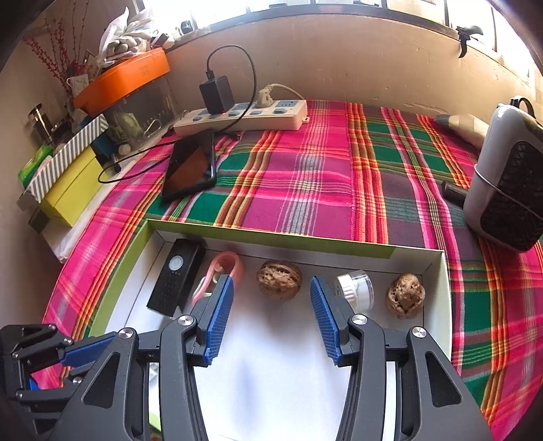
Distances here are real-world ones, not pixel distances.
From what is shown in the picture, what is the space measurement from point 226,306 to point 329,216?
4.68 inches

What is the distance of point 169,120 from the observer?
0.453 m

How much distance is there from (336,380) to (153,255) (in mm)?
186

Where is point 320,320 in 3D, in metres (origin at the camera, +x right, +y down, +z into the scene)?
(0.025, 0.046, 0.095)

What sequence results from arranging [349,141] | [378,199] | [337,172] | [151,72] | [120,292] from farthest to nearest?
[151,72] → [349,141] → [337,172] → [378,199] → [120,292]

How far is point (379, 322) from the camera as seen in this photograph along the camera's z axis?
0.379ft

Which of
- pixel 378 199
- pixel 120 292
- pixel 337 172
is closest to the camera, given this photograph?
pixel 120 292

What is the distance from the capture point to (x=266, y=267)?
5.29 inches

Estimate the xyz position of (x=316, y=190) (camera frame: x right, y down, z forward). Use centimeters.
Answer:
(4.6, -3.7, 20.1)

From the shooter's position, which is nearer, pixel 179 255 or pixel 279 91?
pixel 179 255

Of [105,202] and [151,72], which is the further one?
[151,72]

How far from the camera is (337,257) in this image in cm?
13.4

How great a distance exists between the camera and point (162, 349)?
57 millimetres

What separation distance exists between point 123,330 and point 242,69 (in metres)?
0.496

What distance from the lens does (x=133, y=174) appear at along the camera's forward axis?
0.310m

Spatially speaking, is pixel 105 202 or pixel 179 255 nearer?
pixel 179 255

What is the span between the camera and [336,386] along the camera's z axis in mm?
97

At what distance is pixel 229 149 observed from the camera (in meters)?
0.281

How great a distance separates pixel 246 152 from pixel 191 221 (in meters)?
0.122

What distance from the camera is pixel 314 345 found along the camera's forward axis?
0.385 feet

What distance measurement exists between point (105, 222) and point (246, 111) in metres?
0.277

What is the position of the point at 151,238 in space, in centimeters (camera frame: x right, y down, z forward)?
(-11.2, 1.0, 17.5)

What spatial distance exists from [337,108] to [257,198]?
258mm
